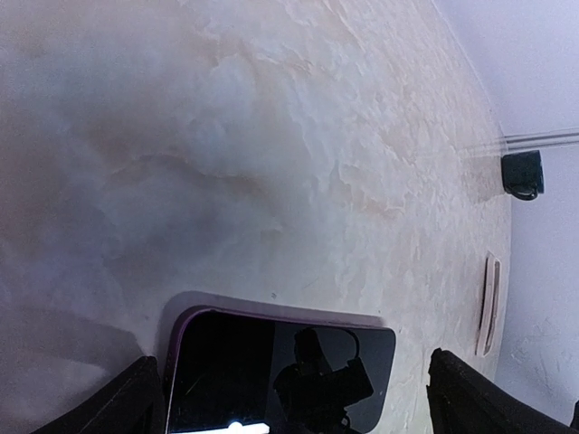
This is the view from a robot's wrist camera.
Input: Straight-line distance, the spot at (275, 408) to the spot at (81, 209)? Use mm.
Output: 114 mm.
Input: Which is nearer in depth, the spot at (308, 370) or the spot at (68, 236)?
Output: The spot at (68, 236).
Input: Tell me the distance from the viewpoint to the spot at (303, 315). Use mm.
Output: 147 mm.
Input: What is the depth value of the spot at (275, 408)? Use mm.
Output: 127 mm.
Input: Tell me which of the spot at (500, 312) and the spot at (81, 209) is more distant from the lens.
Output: The spot at (500, 312).
